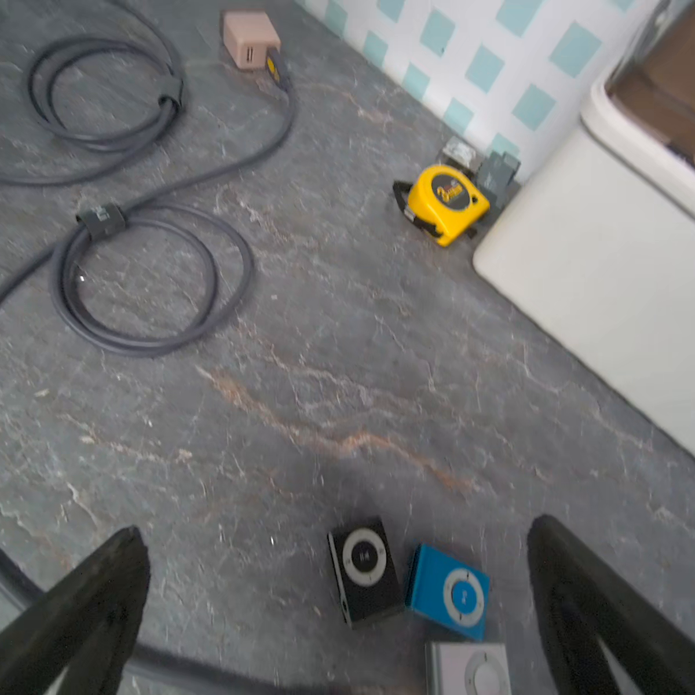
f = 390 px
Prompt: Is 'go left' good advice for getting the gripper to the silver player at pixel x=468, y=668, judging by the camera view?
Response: no

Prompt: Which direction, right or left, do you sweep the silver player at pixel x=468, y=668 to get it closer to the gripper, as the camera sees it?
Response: left

